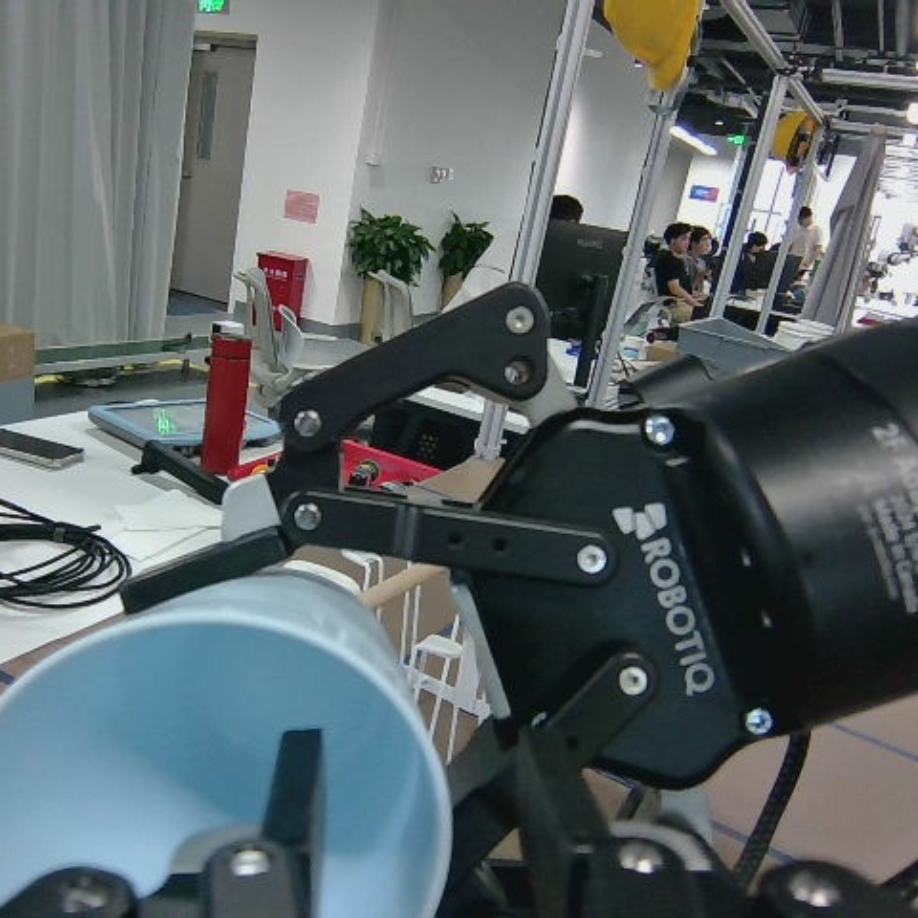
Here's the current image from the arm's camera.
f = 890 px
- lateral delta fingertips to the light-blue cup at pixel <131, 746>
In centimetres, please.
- 6.7 centimetres to the left
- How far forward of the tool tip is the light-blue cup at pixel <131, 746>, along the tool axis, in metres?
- ~0.040 metres
